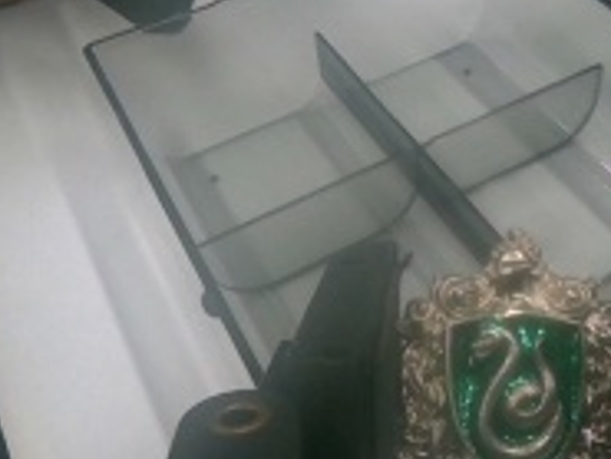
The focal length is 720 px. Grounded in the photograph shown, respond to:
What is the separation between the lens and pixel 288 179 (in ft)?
0.703

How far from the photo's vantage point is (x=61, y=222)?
22.5 centimetres

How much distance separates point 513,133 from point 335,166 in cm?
5.3

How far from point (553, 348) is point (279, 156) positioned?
14.6 centimetres

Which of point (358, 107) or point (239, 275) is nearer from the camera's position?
point (239, 275)

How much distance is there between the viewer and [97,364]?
189 millimetres

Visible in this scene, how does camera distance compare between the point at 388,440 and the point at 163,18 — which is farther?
the point at 163,18

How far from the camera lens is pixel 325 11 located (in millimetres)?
218

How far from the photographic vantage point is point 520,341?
8.6 cm

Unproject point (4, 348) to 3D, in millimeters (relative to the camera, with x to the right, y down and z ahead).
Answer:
(-74, 31, 200)

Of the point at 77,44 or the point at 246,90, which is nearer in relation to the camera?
the point at 246,90

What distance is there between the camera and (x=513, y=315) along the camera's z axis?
8.7 centimetres

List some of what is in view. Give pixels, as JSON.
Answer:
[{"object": "clear smoky plastic compartment box", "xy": [553, 196]}]

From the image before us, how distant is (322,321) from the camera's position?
8.2cm

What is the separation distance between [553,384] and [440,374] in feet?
0.046

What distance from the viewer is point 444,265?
0.183m

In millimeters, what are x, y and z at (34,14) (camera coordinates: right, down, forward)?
(-98, -80, 302)

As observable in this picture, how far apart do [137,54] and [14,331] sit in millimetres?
79
